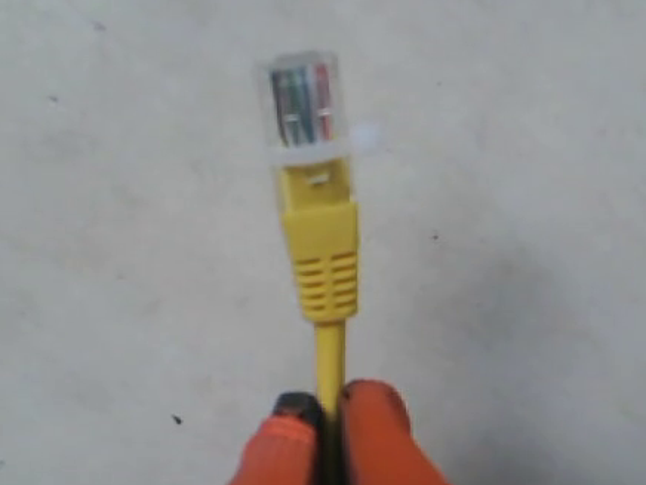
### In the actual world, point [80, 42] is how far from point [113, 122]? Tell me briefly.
1.8 cm or so.

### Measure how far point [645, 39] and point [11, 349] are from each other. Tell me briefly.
Somewhere around 15.5 cm.

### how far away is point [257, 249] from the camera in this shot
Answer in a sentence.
That's 16.3 cm.

